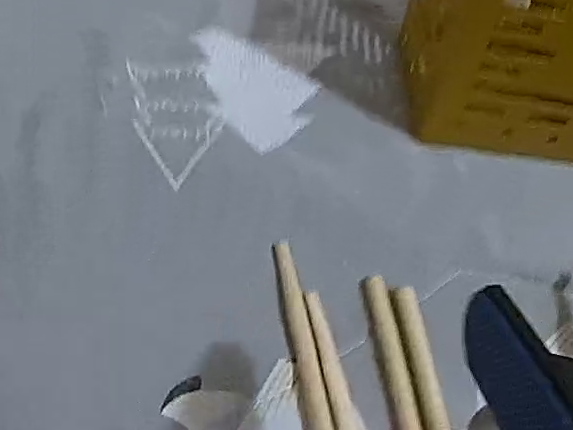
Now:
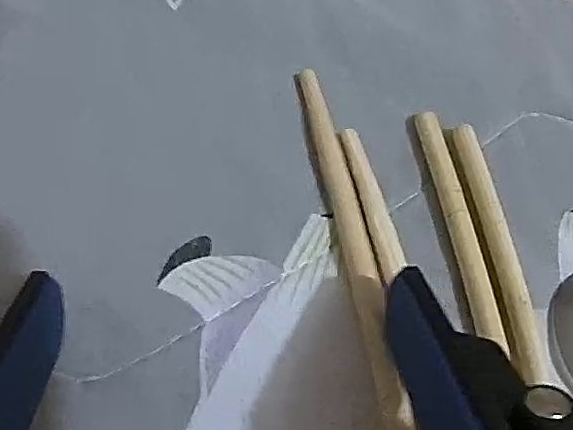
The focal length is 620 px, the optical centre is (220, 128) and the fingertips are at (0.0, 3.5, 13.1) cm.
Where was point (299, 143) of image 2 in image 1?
[272, 302]
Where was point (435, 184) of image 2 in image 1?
[378, 334]
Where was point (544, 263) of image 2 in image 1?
[464, 396]
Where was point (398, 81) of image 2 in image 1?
[356, 247]
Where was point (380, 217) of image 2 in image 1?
[332, 361]
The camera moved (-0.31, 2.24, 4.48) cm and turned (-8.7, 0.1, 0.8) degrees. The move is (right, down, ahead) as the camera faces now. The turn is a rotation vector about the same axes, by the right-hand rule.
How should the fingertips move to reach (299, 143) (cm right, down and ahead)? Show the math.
In image 1: (272, 302)
Lens distortion: too large to triangulate
Depth: about 15.3 cm
Right of the camera = (x - centre x) * depth / focal length = (299 - 220) * 15.3 / 620 = 1.9 cm
Down from the camera = (y - centre y) * depth / focal length = (143 - 128) * 15.3 / 620 = 0.4 cm
Offset = (right, down, depth) - fingertips = (1.9, 0.4, 15.3) - (0.0, 3.5, 13.1) = (1.9, -3.1, 2.2) cm
Would the fingertips close on that exact spot? no
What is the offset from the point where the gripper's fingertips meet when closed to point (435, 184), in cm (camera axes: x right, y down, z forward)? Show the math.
In image 1: (378, 334)
Lens distortion: noticeable, but triangulation still works here
Without the rotation = (378, 334) rotated by (8.7, -0.1, -0.8) degrees = (373, 232)
Disparity in x = 373 - 435 = -62 px
Pixels from centre = 373 - 220 = 153 px
Depth = (focal length * move right - pixels from centre * move ahead) / disparity = (620 * (-0.31) - 153 * 4.48) / (-62) = (-192.2 - 685.44) / (-62) = -877.64 / (-62) = 14.2 cm
Right of the camera: about 5.1 cm
Down from the camera: about 1.3 cm
Offset = (right, down, depth) - fingertips = (5.1, 1.3, 14.2) - (0.0, 3.5, 13.1) = (5.1, -2.2, 1.1) cm
Would the fingertips close on that exact spot? no
